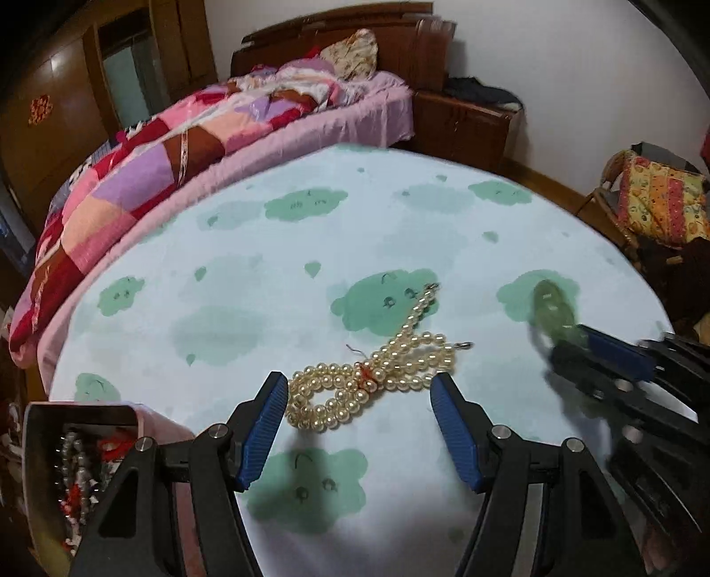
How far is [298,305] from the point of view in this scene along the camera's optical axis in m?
0.165

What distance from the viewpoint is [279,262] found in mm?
184

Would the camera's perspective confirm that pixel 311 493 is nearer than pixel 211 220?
Yes

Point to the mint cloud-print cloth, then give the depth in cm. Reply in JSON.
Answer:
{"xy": [266, 275], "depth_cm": 17.8}

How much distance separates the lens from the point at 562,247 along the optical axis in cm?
17.3

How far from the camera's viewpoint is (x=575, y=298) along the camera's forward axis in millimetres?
149

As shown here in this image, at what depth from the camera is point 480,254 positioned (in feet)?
0.580

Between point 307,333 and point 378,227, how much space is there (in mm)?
95

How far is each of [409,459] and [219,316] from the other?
0.141m

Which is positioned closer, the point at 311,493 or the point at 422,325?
the point at 311,493

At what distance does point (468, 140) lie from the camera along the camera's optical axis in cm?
109.9

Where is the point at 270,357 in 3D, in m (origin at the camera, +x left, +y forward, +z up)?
(0.049, 0.147, -0.028)

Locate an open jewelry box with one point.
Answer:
(79, 425)

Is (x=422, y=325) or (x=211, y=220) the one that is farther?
(x=211, y=220)

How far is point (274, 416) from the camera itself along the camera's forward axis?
0.097 meters

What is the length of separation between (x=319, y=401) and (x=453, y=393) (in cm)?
6.7

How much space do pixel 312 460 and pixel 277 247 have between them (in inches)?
5.70

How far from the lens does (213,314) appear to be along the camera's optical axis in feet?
0.535

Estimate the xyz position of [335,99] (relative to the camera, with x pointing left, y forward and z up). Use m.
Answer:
(0.093, 0.883, 0.847)
